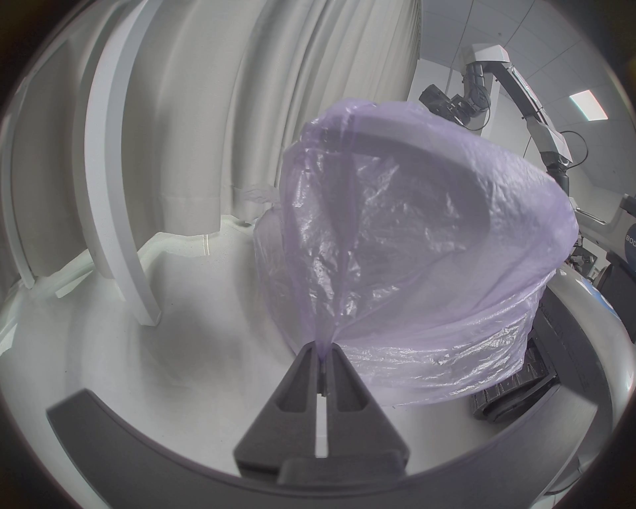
Guess how far pixel [181, 335] is from the lens.
approx. 16.9 cm

Estimate depth: pixel [214, 373].
approx. 14.9 cm

What's the z-distance of pixel [188, 212] from the camera?
approx. 28.4 cm

Pixel [176, 229] — depth?
approx. 28.6 cm

